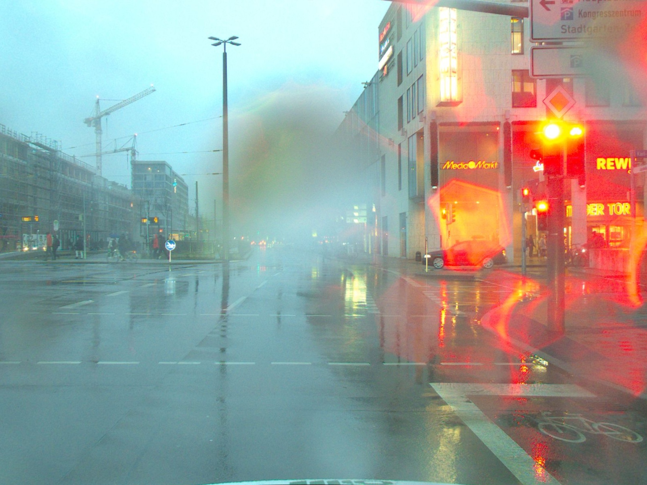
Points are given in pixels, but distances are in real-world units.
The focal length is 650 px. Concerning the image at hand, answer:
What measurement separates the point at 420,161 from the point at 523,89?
38030mm

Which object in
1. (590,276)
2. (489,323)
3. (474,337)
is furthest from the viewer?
(590,276)

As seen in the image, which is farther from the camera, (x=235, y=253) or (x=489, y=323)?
(x=235, y=253)

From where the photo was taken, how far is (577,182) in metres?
45.7

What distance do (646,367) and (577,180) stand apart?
40834 mm

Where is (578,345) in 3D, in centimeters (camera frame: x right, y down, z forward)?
(372, 144, 963)

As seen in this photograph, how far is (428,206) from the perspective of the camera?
45452mm

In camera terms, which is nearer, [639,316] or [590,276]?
[639,316]

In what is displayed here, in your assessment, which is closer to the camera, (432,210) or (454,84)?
(454,84)

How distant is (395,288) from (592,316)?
44.3 metres

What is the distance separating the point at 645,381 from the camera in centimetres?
697

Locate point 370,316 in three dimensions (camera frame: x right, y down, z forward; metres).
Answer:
(4.04, 6.07, 56.66)

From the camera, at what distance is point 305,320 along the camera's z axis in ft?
186

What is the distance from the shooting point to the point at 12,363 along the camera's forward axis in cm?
759

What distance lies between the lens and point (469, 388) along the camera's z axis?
6.81 metres

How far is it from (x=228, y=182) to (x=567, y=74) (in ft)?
119

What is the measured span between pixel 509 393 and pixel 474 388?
363 millimetres

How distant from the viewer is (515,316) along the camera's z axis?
1283 centimetres

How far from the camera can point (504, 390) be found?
673 centimetres

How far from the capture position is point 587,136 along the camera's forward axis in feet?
150

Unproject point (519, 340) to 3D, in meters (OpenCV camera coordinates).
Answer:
(3.01, 1.45, 10.15)

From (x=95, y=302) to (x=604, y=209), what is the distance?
45901mm

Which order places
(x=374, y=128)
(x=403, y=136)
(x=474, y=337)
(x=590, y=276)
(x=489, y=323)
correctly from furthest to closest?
(x=374, y=128) → (x=403, y=136) → (x=590, y=276) → (x=489, y=323) → (x=474, y=337)
